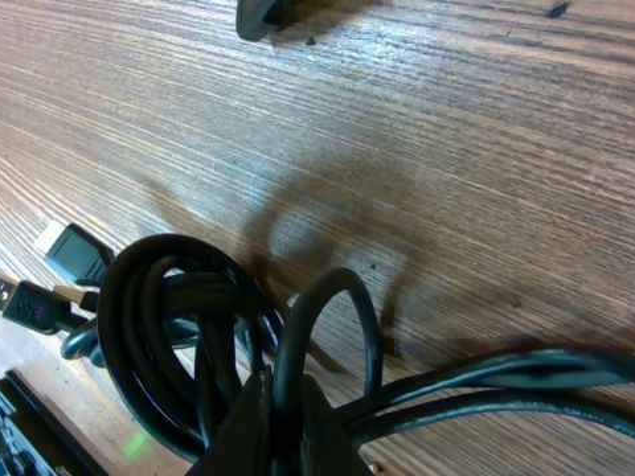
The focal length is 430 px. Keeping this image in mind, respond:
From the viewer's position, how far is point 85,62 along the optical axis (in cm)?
18.9

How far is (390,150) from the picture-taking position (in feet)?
0.414

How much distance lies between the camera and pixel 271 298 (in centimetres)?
16.9

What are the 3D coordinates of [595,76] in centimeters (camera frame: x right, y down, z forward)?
(6.0, -3.5, 9.7)

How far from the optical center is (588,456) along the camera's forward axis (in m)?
0.123

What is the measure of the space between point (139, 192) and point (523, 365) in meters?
0.168

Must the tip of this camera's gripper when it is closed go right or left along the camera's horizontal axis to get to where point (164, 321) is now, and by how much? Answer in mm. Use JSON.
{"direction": "left", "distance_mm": 40}

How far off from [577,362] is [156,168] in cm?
16.6

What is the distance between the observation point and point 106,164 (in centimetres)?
20.4

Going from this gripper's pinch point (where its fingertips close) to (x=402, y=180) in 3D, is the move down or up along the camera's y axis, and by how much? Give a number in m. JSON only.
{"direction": "up", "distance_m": 0.051}

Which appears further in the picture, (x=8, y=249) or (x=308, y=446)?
(x=8, y=249)

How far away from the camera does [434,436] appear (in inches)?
5.84

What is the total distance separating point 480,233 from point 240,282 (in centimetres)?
8.3

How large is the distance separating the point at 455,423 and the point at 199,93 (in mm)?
146

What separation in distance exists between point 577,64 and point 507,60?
0.014m

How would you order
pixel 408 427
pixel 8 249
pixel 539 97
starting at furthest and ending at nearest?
pixel 8 249
pixel 408 427
pixel 539 97

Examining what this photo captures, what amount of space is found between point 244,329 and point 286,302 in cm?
2.0

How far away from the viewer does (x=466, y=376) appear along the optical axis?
127mm

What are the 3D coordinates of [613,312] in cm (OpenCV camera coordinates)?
(7.2, 1.8, 10.9)

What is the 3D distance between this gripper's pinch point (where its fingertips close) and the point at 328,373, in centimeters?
7.4

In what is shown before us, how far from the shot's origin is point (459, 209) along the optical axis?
12.1cm

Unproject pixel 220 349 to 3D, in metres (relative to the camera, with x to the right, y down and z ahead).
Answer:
(-0.031, 0.035, 0.134)

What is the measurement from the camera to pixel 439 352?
138 mm

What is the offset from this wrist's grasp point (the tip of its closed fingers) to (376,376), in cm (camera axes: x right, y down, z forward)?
(2.7, 1.1, 4.9)

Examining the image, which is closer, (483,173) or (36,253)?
(483,173)

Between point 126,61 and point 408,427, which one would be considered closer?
point 408,427

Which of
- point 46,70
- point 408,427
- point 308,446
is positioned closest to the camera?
point 308,446
